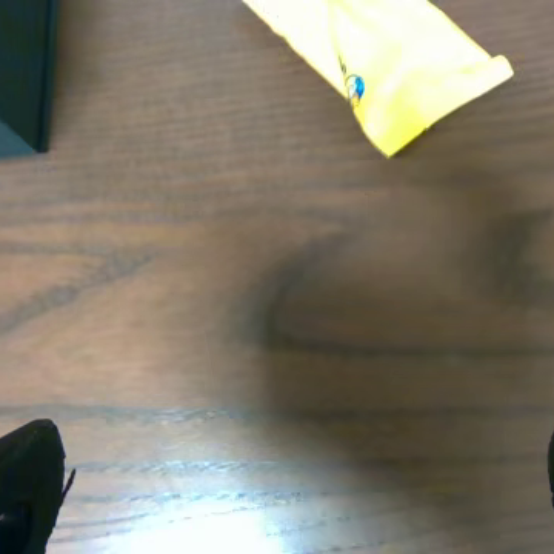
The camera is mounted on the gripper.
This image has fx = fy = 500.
The remaining forward travel before the fingers are even with the yellow packet at 387,46 is 13 centimeters.
To point right at the yellow packet at 387,46, I need to shift 3 centimeters to the right and 7 centimeters up.
